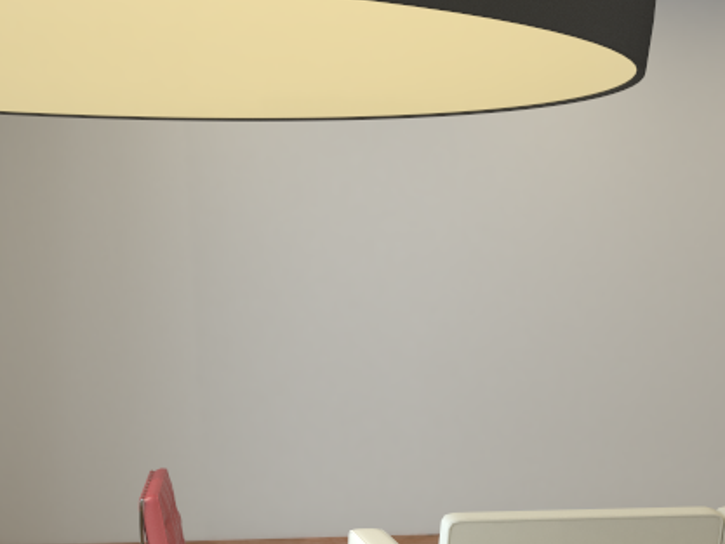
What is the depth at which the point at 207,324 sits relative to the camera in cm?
818

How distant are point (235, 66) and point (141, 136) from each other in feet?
23.3

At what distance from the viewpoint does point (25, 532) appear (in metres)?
8.03

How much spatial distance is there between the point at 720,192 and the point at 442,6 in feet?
27.4

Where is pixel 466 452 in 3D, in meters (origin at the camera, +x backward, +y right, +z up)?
(-8.43, 0.57, -0.99)

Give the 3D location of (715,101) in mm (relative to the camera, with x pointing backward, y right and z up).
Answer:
(-8654, 2014, 972)

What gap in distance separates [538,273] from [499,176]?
0.58 metres

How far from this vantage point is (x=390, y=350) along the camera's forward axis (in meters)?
8.35

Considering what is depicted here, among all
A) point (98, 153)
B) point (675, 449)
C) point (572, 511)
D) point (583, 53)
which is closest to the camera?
point (583, 53)

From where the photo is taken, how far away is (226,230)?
819 cm

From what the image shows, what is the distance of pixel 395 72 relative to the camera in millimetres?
1047

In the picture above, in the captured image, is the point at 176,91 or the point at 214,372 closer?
the point at 176,91

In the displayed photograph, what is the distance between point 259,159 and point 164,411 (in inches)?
55.7

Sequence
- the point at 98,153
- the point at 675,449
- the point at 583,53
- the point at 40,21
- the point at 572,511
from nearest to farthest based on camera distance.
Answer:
1. the point at 583,53
2. the point at 40,21
3. the point at 572,511
4. the point at 98,153
5. the point at 675,449

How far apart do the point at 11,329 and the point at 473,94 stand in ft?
23.8

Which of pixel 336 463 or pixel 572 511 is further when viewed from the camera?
pixel 336 463

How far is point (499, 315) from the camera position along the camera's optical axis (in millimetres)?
8455

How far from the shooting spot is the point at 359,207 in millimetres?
8305

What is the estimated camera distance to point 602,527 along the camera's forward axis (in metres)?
4.13

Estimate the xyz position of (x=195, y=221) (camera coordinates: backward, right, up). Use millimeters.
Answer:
(-8160, -873, 267)

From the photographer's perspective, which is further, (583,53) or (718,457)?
(718,457)

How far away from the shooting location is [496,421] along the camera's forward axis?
27.8 feet

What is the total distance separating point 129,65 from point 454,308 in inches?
289
